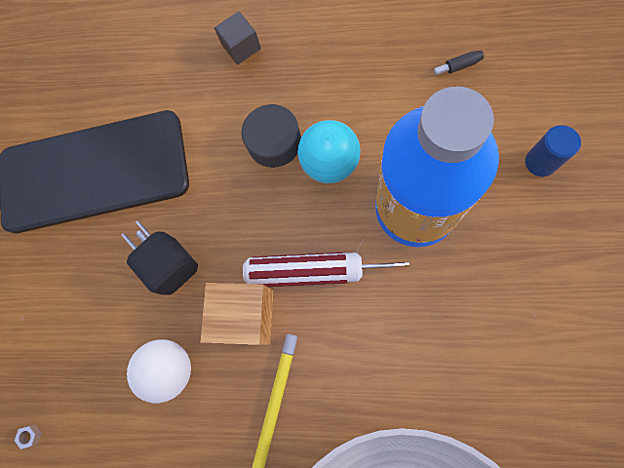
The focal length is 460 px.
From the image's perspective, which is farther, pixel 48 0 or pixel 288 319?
pixel 48 0

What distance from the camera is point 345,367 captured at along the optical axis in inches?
11.98

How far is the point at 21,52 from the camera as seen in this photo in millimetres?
385

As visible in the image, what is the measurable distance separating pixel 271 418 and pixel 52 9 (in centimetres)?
37.9

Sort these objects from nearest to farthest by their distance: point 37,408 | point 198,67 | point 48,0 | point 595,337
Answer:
point 595,337 → point 37,408 → point 198,67 → point 48,0

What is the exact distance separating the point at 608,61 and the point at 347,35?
0.632 ft

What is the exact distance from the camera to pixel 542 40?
1.129 feet

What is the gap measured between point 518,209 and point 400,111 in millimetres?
109

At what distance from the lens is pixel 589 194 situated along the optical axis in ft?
1.034

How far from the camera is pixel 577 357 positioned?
0.960 ft

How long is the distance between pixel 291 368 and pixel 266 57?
9.32 inches

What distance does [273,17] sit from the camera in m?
0.370

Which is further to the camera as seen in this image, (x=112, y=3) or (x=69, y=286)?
(x=112, y=3)

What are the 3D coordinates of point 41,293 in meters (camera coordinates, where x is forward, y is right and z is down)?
(0.335, -0.197, 0.044)

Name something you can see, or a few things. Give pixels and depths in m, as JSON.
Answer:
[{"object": "plug", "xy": [160, 261], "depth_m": 0.297}, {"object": "pen", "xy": [275, 402], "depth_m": 0.296}, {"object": "screwdriver", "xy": [308, 269], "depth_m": 0.301}, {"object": "ball", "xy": [158, 370], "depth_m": 0.277}, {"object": "cube", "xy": [237, 314], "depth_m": 0.282}, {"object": "bottle", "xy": [436, 167], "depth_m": 0.211}]

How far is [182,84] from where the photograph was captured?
364 mm

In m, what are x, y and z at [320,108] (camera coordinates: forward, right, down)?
(0.348, 0.006, -0.095)

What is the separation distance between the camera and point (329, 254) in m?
0.306
